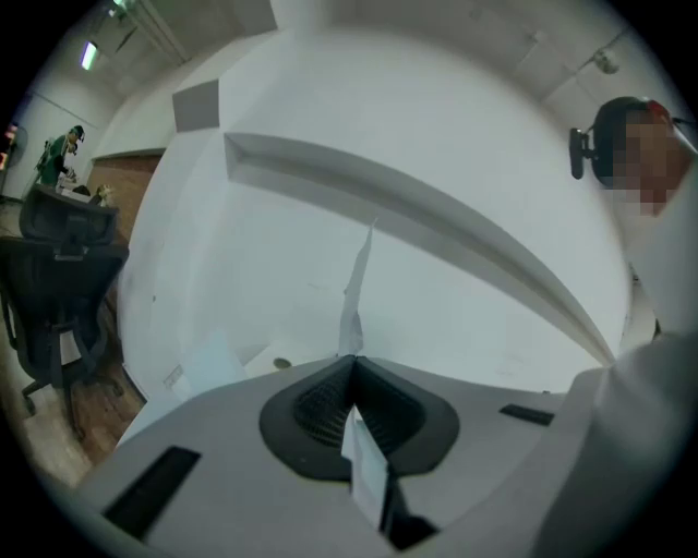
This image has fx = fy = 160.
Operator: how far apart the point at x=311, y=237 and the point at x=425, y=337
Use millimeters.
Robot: 599 mm
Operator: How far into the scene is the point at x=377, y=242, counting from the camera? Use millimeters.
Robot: 607 mm
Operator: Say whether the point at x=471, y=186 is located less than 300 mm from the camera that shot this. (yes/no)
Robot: No
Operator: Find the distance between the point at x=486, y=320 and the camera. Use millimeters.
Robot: 601 mm
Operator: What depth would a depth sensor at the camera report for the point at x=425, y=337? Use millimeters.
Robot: 605 mm
